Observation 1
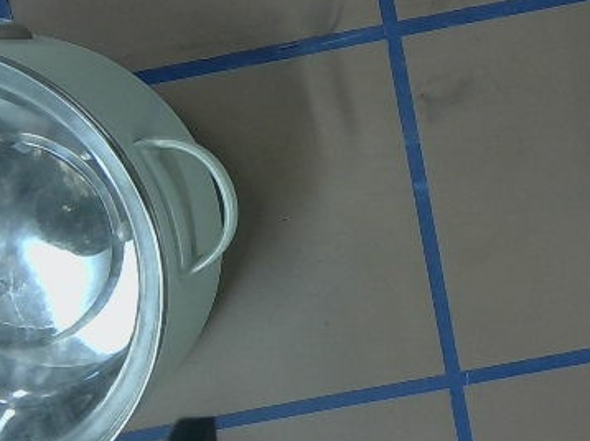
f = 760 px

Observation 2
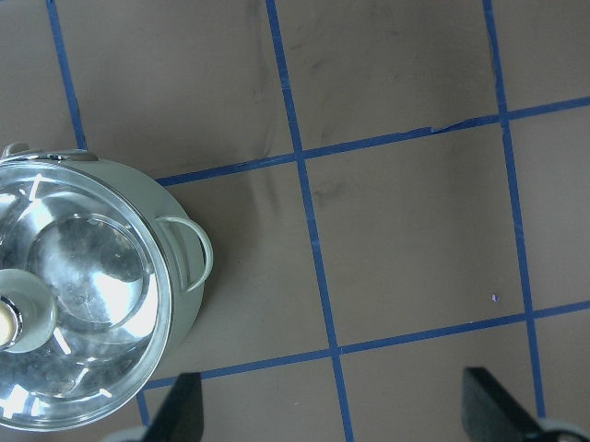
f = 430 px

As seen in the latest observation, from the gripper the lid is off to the left.
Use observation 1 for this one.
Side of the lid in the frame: left.
